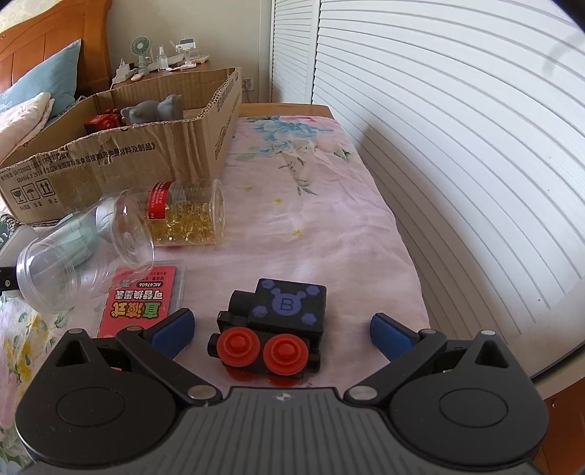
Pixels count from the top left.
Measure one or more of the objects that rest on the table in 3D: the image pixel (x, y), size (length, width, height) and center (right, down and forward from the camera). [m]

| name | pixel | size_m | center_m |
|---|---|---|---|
| black toy train | [276, 329] | [0.052, 0.049, 0.026] | [-0.011, 0.046, 0.128] |

